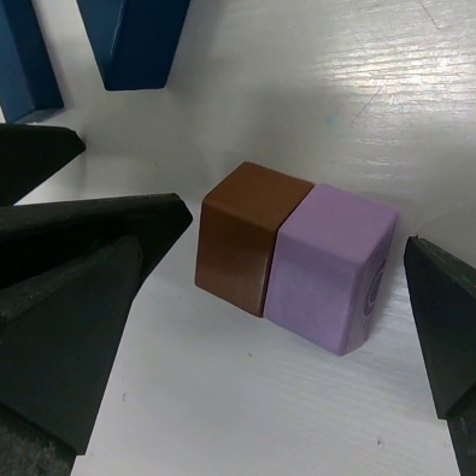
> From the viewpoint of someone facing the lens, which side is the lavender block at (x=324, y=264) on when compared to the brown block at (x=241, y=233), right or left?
left
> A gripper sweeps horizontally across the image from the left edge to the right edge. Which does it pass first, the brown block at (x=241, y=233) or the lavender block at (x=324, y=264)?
the brown block
